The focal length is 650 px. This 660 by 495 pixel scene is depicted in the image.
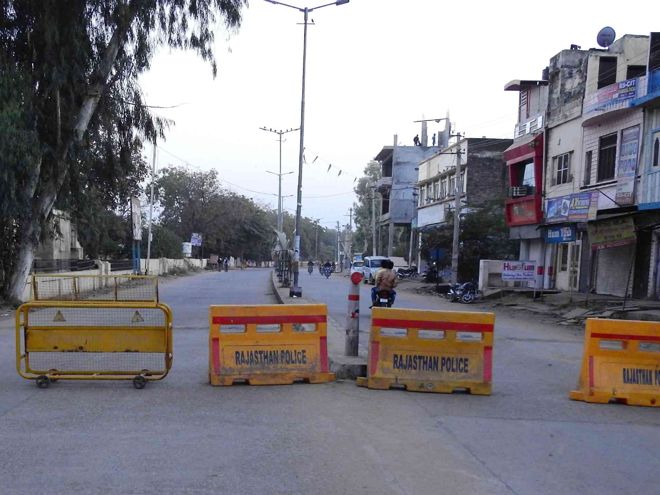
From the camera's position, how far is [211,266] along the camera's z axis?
7676 cm

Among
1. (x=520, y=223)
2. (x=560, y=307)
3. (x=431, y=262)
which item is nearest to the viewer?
(x=560, y=307)

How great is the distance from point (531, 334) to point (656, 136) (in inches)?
355

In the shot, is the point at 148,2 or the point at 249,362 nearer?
the point at 249,362

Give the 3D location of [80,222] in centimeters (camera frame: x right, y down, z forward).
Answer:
(-1394, -141, 3532)

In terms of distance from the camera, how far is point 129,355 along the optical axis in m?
9.45

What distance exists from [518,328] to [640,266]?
713 cm

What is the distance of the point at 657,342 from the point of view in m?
7.88

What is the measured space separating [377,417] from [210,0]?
1752 centimetres

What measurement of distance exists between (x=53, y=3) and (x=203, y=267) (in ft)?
191

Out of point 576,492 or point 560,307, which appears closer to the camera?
point 576,492

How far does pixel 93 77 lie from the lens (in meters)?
19.6

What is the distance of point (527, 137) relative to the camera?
30562 mm

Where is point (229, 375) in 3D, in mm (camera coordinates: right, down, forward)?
(-1225, 1567, 7863)

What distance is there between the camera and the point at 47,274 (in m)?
9.04

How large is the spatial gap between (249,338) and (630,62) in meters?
22.0

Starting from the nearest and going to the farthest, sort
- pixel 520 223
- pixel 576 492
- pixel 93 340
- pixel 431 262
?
pixel 576 492 < pixel 93 340 < pixel 520 223 < pixel 431 262

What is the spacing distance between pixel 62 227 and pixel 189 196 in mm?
36616

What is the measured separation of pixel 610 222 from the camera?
67.6 feet

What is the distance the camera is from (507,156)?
3264 cm

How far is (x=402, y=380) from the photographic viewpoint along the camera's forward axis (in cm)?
798

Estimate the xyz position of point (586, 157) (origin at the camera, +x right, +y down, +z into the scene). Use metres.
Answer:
(9.55, -3.38, 25.13)

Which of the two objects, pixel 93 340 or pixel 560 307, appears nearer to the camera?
pixel 93 340
